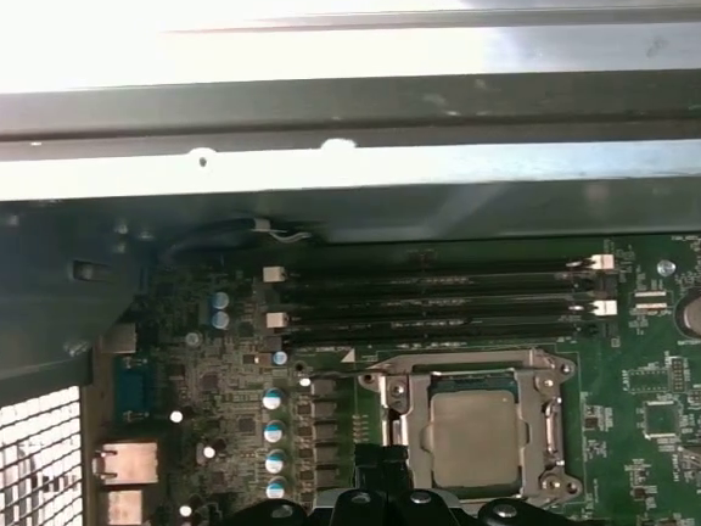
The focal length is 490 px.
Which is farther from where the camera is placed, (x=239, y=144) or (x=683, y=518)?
(x=683, y=518)

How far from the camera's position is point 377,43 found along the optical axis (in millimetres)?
267

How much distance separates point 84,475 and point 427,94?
194 mm

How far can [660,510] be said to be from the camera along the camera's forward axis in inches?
8.80

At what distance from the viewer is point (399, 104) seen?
8.2cm

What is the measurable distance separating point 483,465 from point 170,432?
0.14 meters

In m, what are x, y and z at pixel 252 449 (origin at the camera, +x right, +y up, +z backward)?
(-0.046, -0.087, -0.222)

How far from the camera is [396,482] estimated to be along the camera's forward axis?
4.91 inches

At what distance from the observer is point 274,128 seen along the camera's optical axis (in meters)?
0.08

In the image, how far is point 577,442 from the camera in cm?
22.5

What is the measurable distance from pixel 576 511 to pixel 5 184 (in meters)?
0.25

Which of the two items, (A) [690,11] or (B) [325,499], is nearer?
(B) [325,499]

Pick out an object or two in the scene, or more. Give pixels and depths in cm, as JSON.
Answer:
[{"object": "grey sheet-metal case wall", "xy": [351, 117], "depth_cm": 8.2}]

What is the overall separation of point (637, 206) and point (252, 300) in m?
0.16

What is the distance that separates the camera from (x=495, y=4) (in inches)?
10.56

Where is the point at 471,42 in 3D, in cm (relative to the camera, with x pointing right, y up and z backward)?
(6.6, 12.1, -26.7)

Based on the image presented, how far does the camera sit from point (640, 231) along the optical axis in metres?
0.23

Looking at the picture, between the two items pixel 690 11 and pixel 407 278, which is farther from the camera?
pixel 690 11
